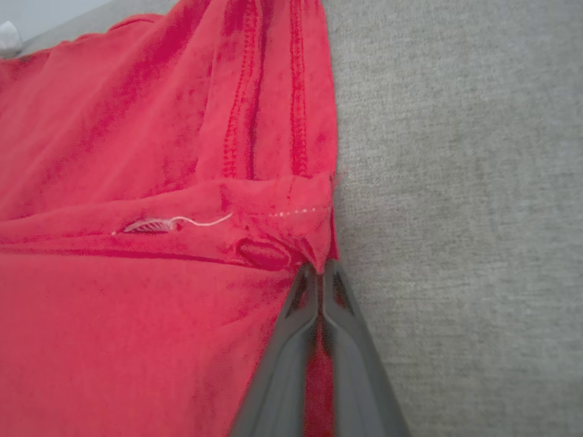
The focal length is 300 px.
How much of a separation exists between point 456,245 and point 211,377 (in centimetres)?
8.9

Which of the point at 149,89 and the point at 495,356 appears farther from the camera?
the point at 149,89

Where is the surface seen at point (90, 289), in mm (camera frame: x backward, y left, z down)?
(-124, 81, 29)

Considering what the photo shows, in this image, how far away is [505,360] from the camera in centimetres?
7.8

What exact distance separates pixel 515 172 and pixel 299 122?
0.258ft

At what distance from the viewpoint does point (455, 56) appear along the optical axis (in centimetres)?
11.2

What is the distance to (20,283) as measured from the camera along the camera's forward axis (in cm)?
13.6

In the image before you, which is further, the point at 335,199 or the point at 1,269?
the point at 1,269

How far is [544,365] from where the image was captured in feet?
0.245

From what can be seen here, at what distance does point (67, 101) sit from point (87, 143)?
0.047 meters

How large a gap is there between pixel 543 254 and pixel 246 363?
97 millimetres

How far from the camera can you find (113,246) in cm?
12.6

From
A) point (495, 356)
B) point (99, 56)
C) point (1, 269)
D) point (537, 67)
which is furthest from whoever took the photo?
point (99, 56)

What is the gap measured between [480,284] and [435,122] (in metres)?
0.059

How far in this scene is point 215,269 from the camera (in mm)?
109

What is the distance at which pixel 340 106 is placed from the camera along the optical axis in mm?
121

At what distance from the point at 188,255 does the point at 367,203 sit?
0.226 ft

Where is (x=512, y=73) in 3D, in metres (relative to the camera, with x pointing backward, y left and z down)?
(-0.103, -0.081, -0.054)

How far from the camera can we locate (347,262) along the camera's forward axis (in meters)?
0.099

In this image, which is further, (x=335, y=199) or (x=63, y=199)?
(x=63, y=199)

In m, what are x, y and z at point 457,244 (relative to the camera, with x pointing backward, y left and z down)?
(-0.090, -0.052, 0.008)

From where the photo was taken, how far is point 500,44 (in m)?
0.108

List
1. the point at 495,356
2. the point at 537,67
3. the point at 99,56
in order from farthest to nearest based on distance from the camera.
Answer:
the point at 99,56 > the point at 537,67 > the point at 495,356
